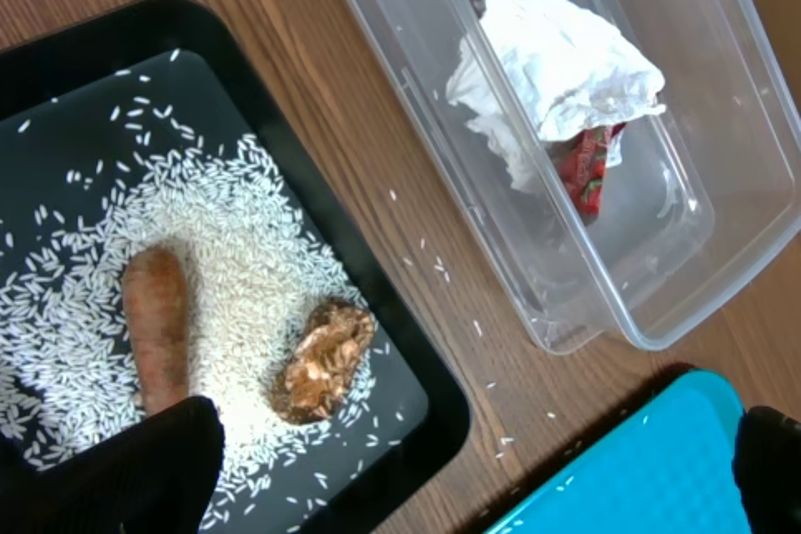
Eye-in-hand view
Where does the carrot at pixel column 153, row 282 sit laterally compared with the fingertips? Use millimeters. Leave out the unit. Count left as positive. 149
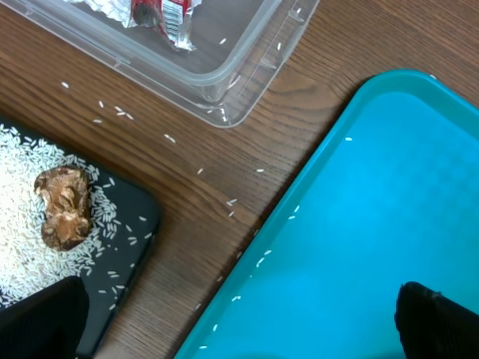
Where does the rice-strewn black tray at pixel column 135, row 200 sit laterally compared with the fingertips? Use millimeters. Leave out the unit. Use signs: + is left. 90
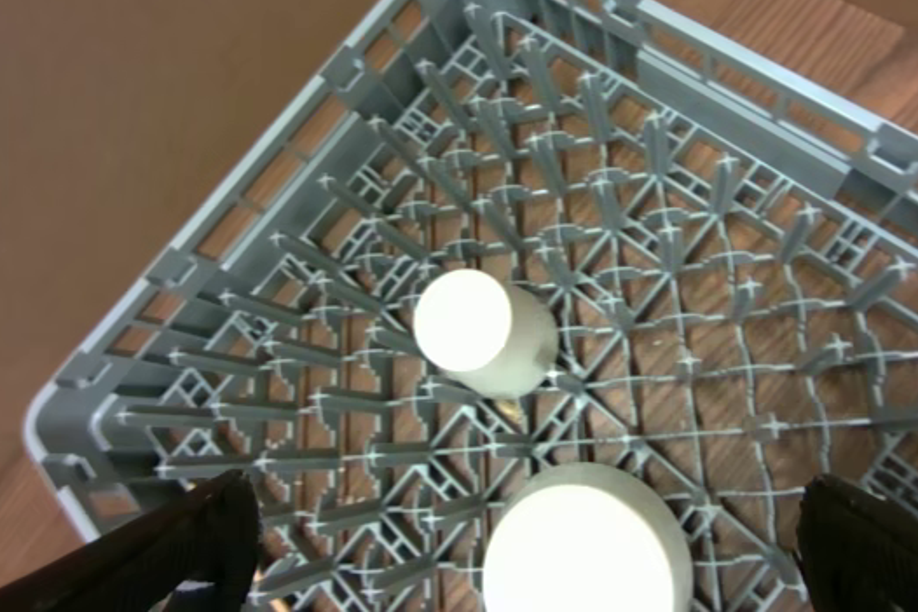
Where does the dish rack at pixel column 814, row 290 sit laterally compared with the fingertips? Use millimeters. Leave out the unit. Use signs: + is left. -188
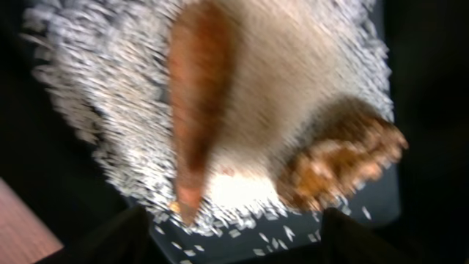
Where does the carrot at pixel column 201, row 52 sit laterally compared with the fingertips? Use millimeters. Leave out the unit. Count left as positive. 12
